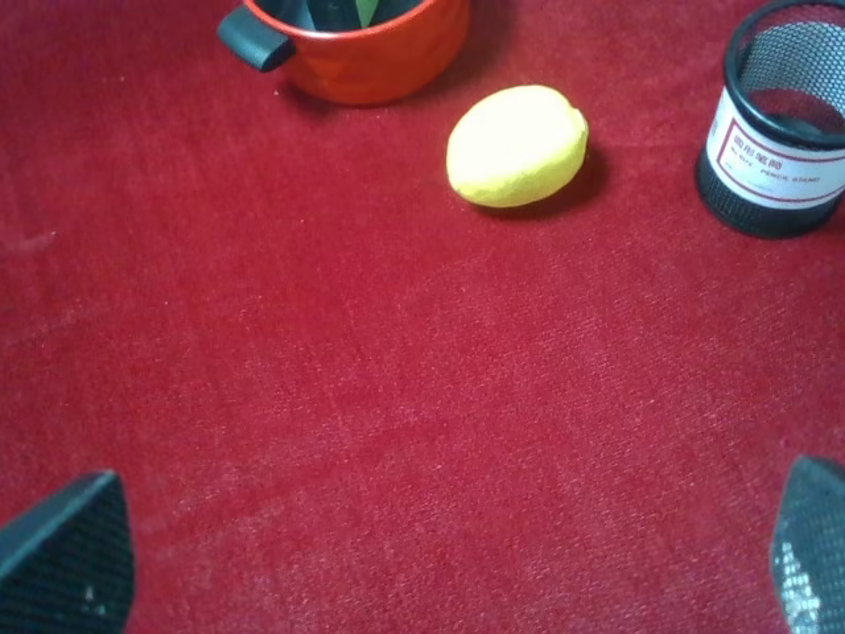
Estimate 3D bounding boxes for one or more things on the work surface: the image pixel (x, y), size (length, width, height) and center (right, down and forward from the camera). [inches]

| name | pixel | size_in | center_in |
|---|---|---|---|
| yellow lemon | [522, 145] | [3.0, 2.2, 2.1] | [2.1, -3.5, 18.1] |

